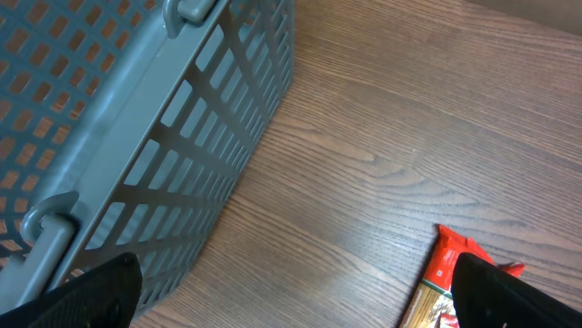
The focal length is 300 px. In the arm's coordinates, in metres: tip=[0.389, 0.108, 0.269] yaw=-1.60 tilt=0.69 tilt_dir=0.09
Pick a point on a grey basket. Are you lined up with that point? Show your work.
Grey basket: at (142, 89)
Where the gripper would land if lowered straight down: (312, 243)
Offset right in the picture: about -0.072 m
Offset up in the picture: about 0.076 m
Picture right, in the arm's axes = (cos(yaw), sin(yaw)) = (cos(-1.60), sin(-1.60)) = (-0.029, -1.000)
Picture up, in the arm's axes = (-sin(yaw), cos(yaw)) = (1.000, -0.029)
Move = offset right * picture right + offset up * picture up = -0.072 * (-0.029, -1.000) + 0.076 * (1.000, -0.029) = (0.078, 0.070) m
Goal = tip + move = (0.389, 0.108) + (0.078, 0.070) = (0.467, 0.178) m
Length of the move = sqrt(0.078^2 + 0.070^2) = 0.105 m
Lined up (within 0.02 m)? 0.105 >= 0.02, so no
